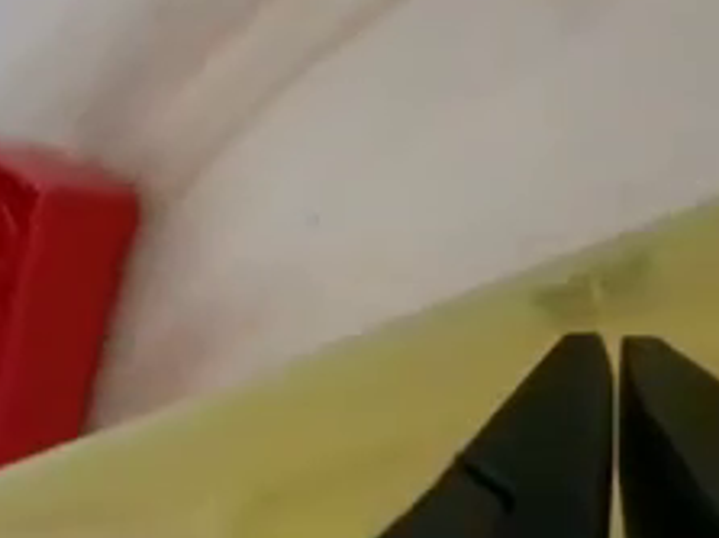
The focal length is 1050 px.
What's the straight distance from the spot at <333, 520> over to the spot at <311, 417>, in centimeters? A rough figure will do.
2
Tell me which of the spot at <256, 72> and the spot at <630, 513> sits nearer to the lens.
spot at <630, 513>
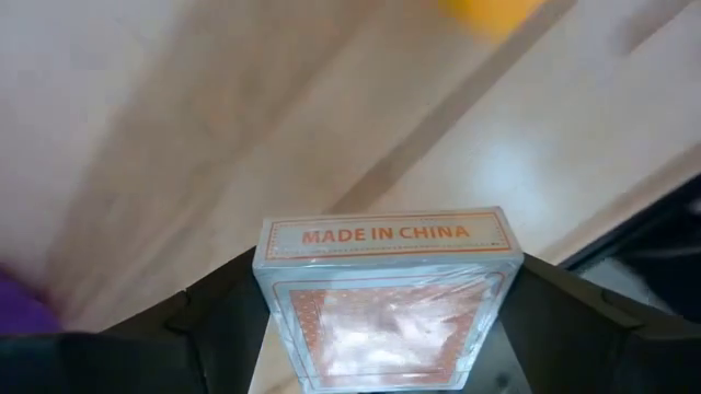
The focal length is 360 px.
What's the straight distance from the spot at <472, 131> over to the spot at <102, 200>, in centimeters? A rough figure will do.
16
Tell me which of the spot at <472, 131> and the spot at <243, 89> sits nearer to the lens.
spot at <243, 89>
